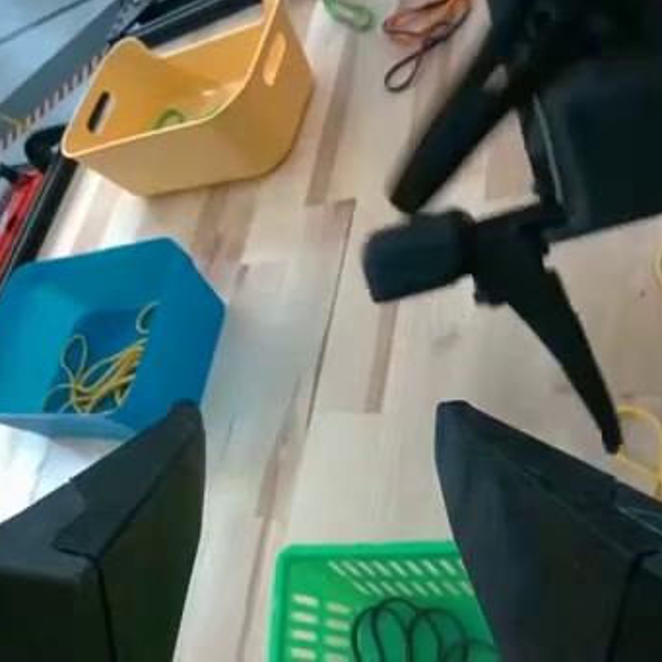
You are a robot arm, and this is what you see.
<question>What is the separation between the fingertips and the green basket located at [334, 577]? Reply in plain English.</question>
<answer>Roughly 19.6 cm.</answer>
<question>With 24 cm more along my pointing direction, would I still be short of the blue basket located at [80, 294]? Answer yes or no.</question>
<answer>Yes</answer>
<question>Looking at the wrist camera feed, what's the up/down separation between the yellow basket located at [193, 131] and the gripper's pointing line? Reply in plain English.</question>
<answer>Estimate: 2.8 cm up.</answer>
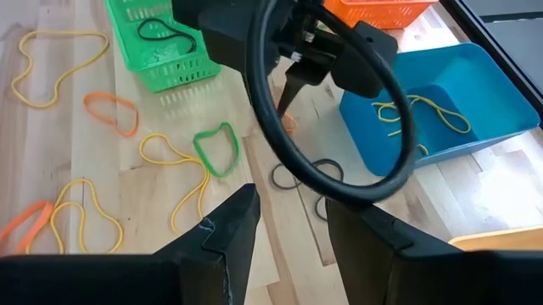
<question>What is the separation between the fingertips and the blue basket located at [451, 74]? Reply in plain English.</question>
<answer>Roughly 36.8 cm.</answer>
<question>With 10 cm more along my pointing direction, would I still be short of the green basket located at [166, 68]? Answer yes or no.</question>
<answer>Yes</answer>
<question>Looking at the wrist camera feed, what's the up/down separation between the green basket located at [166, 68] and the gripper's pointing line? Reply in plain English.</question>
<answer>Estimate: 3.4 cm up.</answer>
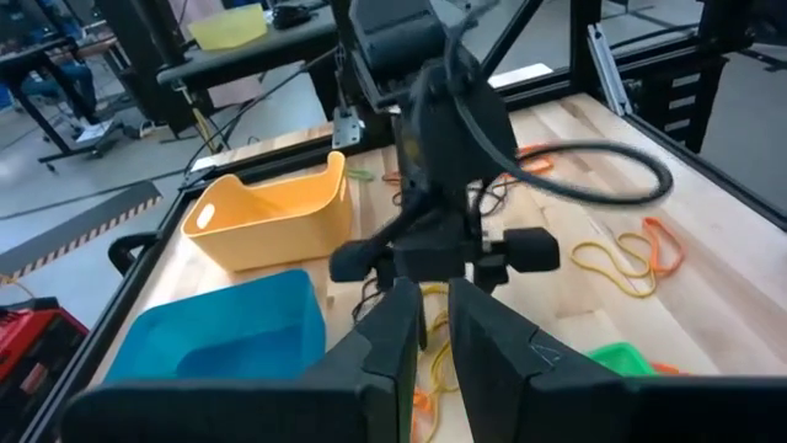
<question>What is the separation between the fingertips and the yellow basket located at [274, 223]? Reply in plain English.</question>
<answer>Roughly 37.3 cm.</answer>
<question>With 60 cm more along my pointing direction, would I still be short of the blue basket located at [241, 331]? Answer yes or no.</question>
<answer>No</answer>
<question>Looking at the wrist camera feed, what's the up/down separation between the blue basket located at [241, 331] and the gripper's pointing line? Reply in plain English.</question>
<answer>Estimate: 19.6 cm down.</answer>
